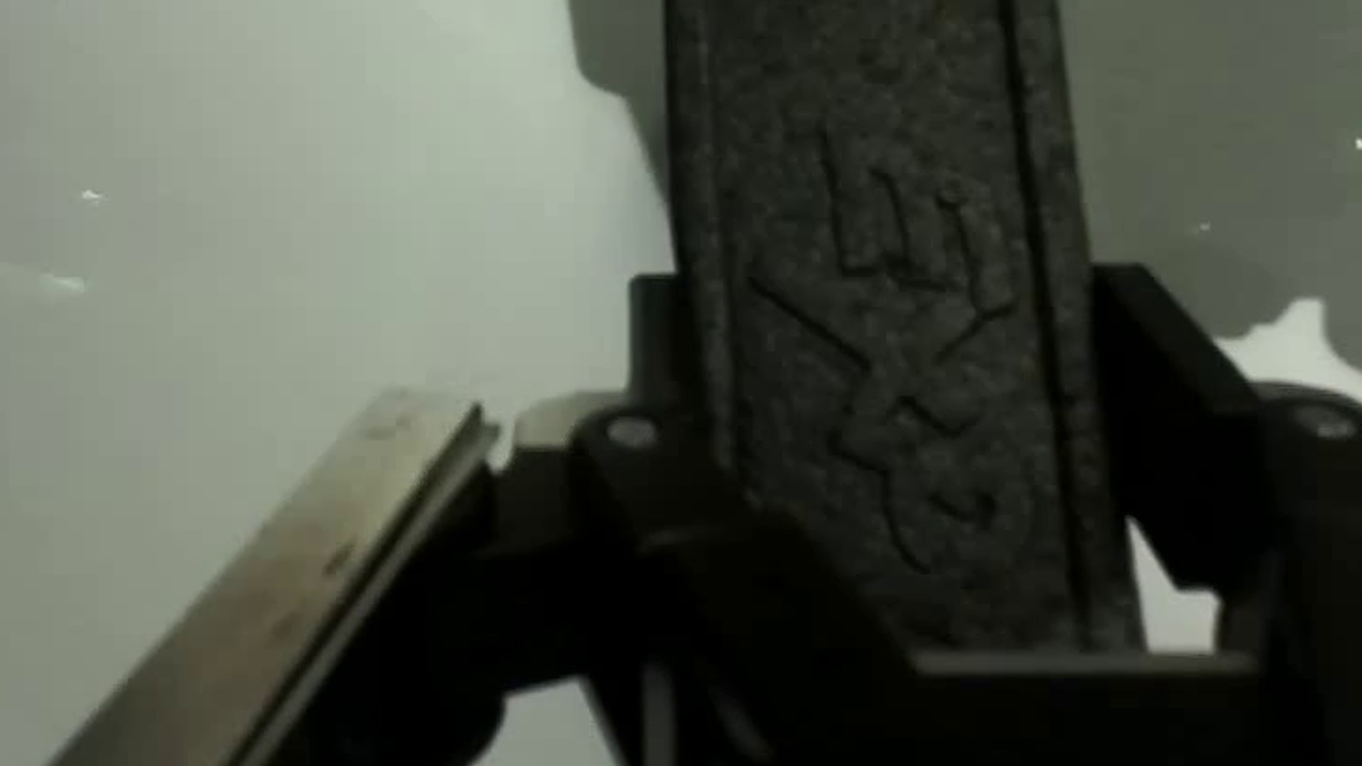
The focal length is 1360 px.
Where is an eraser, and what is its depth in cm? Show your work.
Pixel: (868, 88)
Edges: (693, 330), (1089, 276)
Apparent span = √((1089 - 693)² + (330 - 276)²) = 400 px
True span ≈ 4.8 cm
Distance from the camera = focal length · true span / apparent span = 1360 · 4.8 / 400 = 16.3 cm
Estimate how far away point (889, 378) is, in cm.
15.6
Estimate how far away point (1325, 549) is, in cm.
10.0
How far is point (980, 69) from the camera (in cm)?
16.9
